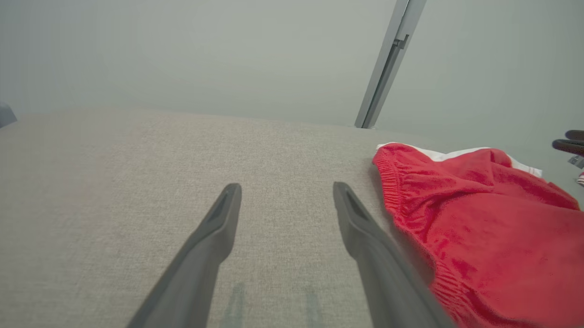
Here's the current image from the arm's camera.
Input: Need the camera-distance difference: the point at x=165, y=210 minus the point at x=337, y=278. A rough figure will do.
Output: 3 cm
